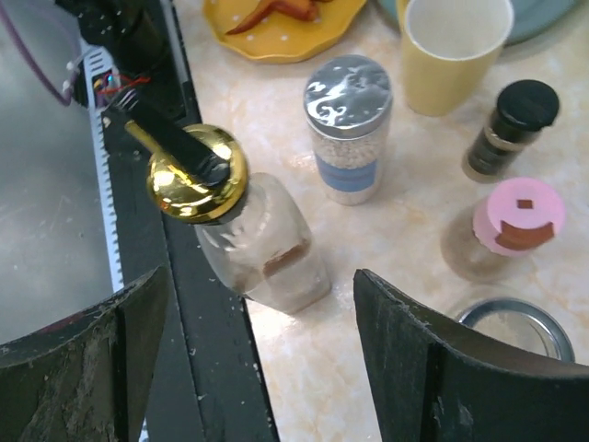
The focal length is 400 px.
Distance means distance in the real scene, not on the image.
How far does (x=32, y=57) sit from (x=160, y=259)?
35.7 centimetres

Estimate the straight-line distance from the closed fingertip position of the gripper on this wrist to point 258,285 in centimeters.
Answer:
6.5

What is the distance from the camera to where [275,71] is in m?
0.455

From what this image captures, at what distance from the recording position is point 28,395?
5.9 centimetres

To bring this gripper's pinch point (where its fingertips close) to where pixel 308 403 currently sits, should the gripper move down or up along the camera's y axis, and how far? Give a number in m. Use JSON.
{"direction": "down", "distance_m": 0.139}

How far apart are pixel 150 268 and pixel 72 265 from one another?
0.094 metres

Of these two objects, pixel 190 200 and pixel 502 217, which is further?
pixel 502 217

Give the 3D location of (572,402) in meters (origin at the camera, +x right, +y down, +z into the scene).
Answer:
(0.033, 0.022, 0.049)

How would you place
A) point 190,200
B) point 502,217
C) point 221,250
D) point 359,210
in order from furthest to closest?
point 359,210
point 502,217
point 221,250
point 190,200

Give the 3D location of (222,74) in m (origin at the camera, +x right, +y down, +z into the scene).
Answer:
(-0.085, -0.173, 0.464)

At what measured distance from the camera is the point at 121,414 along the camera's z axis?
0.098m

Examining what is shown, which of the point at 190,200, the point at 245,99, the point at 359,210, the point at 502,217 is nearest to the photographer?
the point at 190,200

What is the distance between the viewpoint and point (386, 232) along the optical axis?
383 mm

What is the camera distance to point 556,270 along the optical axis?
35.3 centimetres

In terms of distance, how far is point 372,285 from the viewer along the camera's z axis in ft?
0.418

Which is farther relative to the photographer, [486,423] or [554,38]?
[554,38]

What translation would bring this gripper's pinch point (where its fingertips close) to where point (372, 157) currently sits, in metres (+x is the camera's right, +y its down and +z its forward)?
(0.070, -0.069, 0.152)

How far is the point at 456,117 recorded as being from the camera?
0.407 m

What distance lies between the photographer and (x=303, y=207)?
402 mm

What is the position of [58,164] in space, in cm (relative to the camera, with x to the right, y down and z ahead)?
(-28.2, -6.8, 45.6)

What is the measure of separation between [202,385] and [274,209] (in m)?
0.252

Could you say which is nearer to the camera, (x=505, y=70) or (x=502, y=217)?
(x=502, y=217)

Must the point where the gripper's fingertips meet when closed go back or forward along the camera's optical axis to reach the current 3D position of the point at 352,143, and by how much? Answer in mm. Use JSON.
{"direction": "forward", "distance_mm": 122}

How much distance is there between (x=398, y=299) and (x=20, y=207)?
0.485 m

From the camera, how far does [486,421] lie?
0.062m

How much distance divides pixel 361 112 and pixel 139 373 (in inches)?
7.96

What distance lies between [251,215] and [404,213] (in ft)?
0.826
